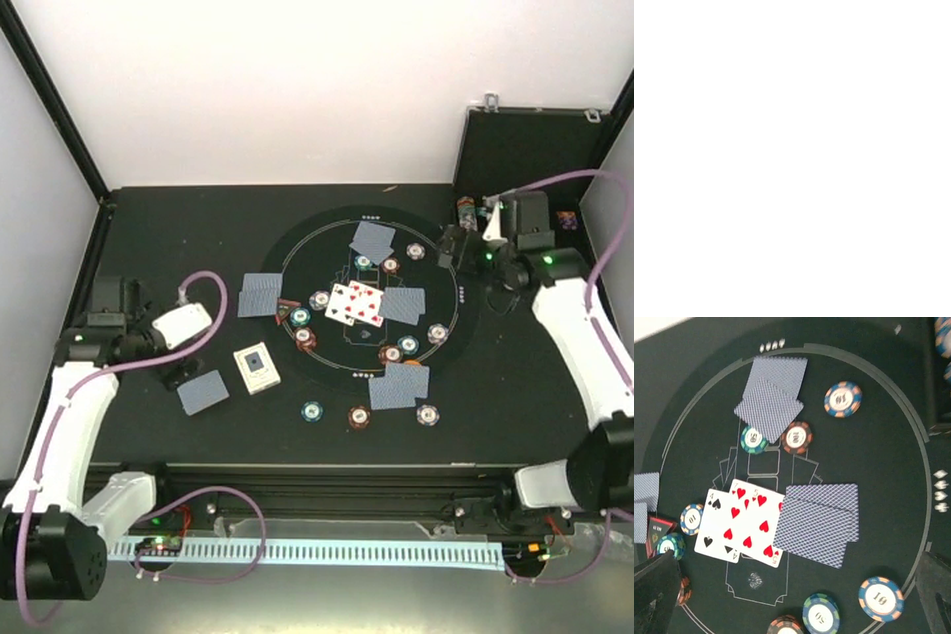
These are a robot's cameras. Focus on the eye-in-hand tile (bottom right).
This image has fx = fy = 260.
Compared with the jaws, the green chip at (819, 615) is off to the right.
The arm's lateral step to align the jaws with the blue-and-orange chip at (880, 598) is 3.2 inches right.
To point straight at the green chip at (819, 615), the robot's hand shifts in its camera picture down.
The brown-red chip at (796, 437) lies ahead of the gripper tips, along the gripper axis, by 9.2 inches.
